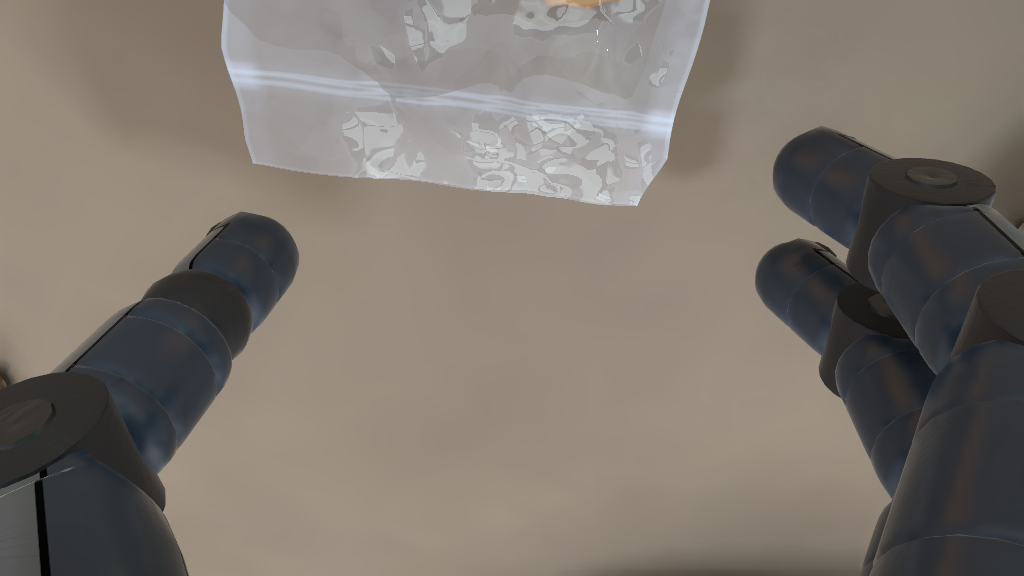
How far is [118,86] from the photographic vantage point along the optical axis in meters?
0.153

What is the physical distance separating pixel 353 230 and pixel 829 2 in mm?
130

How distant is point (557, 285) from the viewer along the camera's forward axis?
195 millimetres

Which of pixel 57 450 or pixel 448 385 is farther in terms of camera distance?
pixel 448 385

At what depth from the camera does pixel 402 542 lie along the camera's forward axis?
1.035 ft

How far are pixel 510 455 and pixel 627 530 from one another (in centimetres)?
8.4

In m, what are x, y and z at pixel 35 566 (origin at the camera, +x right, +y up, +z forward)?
(-0.045, -0.026, 0.060)

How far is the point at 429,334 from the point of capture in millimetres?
211

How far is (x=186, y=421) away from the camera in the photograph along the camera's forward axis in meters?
0.094

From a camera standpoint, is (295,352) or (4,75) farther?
(295,352)

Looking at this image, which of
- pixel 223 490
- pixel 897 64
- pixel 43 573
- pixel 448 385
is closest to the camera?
pixel 43 573

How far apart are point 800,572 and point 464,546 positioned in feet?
0.575

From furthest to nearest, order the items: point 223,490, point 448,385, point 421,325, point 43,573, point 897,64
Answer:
point 223,490
point 448,385
point 421,325
point 897,64
point 43,573

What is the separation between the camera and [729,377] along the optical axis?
22.4cm

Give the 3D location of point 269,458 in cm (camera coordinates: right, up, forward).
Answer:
(-10.1, -7.1, 26.5)

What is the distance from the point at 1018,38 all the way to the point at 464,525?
26.9cm

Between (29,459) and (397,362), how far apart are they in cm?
15.0

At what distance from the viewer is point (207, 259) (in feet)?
0.365

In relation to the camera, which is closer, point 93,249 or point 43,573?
point 43,573

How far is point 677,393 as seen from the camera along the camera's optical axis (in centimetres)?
23.1

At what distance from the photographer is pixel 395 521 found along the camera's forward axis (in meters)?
0.301

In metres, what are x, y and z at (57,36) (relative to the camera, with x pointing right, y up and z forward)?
(-0.103, 0.057, 0.145)

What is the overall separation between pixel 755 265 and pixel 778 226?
0.015m
